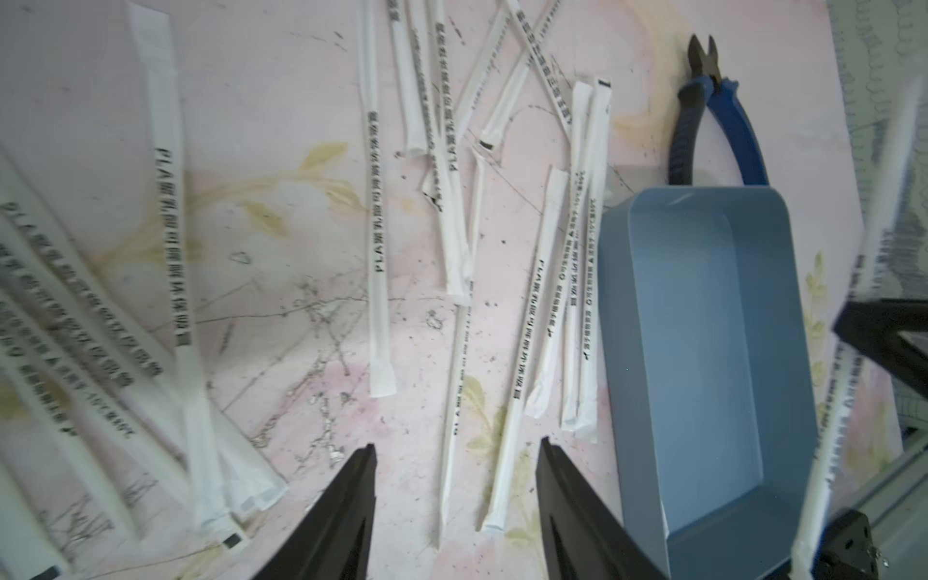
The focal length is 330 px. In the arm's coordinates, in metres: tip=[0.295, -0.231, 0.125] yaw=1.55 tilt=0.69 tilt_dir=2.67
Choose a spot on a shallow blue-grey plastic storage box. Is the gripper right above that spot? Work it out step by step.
Shallow blue-grey plastic storage box: pixel (701, 309)
Going straight down, the gripper lands at: (398, 398)
Gap right in the image ≈ 0.262 m
Gap up in the image ≈ 0.054 m
Image right, in the arm's axes = (cos(yaw), sin(yaw)) = (cos(1.55), sin(1.55)) = (0.021, 1.000)
Image up, in the arm's axes = (-sin(yaw), cos(yaw)) = (-1.000, 0.021)
Move = gap right * image right + gap up * image up = 0.262 * (0.021, 1.000) + 0.054 * (-1.000, 0.021) = (-0.048, 0.263) m
New position = tip + move = (0.295, -0.231) + (-0.048, 0.263) = (0.247, 0.032) m
Length of the move = sqrt((-0.048)^2 + 0.263^2) = 0.267 m
Lined up (within 0.02 m)? 0.267 >= 0.02, so no
